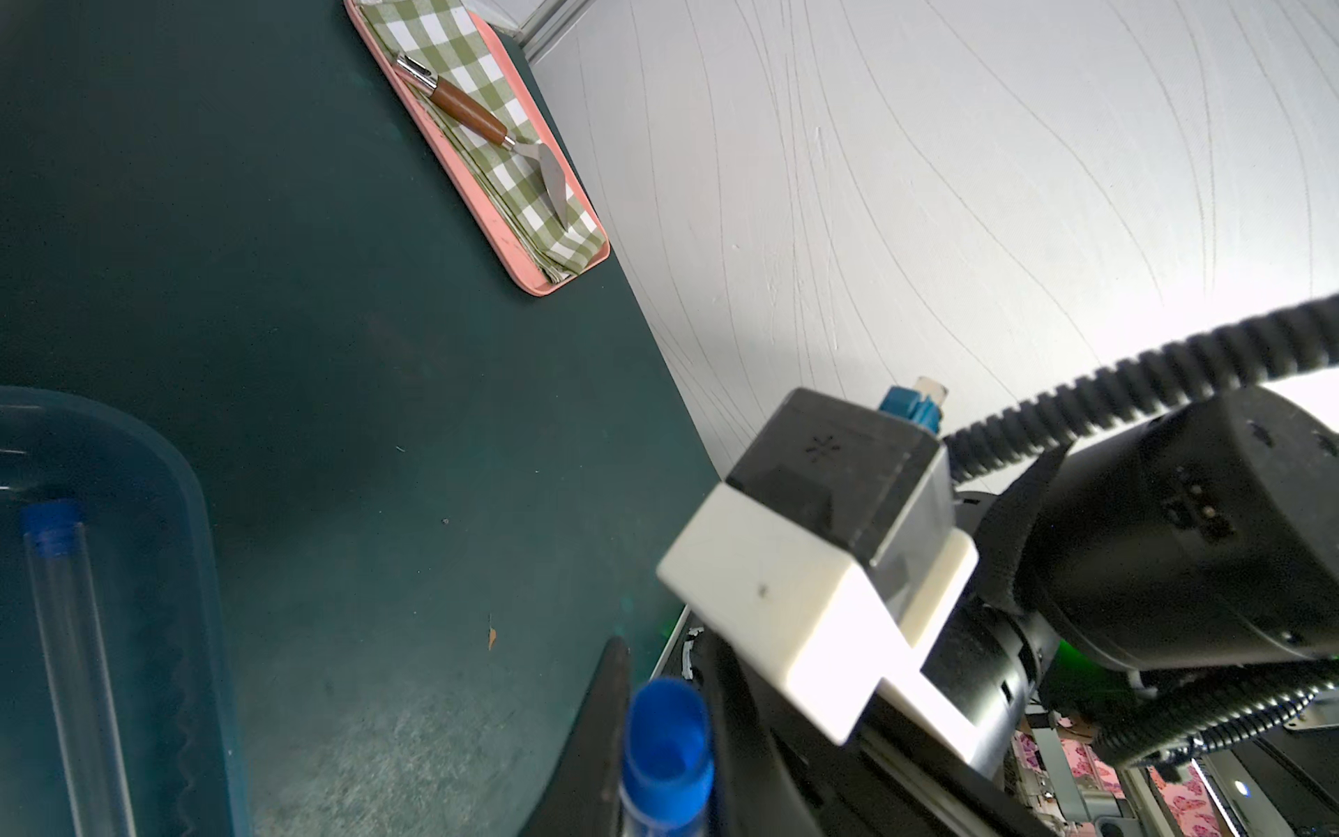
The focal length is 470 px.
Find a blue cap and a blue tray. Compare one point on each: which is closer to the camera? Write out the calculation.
Blue cap: pixel (667, 734), depth ~ 7.1 cm
Blue tray: pixel (169, 602), depth ~ 19.1 cm
Depths: 7.1 < 19.1
Closer to the camera: blue cap
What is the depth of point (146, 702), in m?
0.195
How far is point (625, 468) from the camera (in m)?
0.537
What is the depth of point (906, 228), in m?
0.566
